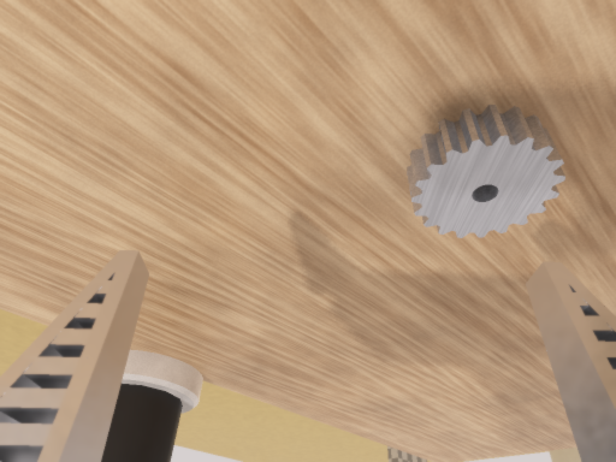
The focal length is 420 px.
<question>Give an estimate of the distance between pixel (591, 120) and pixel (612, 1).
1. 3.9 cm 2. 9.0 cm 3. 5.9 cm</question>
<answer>1</answer>
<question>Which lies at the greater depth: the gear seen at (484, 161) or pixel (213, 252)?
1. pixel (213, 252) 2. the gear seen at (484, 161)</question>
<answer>1</answer>
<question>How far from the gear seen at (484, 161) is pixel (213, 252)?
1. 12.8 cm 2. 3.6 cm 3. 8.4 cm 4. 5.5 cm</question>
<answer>1</answer>
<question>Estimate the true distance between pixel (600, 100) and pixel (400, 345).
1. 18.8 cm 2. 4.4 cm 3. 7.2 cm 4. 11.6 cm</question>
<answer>1</answer>
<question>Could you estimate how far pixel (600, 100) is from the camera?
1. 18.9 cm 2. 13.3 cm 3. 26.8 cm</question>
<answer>2</answer>
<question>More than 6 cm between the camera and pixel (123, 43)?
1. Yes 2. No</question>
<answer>1</answer>
